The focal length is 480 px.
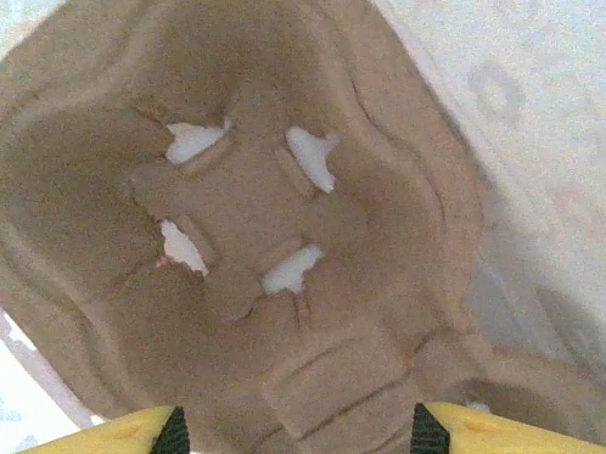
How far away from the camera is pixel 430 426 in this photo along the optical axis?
8.7 centimetres

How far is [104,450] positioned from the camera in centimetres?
7.0

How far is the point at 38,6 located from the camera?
0.484 feet

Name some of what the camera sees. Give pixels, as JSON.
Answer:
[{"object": "moulded pulp cup carrier", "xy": [231, 222]}]

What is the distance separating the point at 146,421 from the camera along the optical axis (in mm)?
80

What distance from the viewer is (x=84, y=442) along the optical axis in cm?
7.2

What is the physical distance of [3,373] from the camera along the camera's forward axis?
0.174 m

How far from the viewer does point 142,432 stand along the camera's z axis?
7.6 centimetres
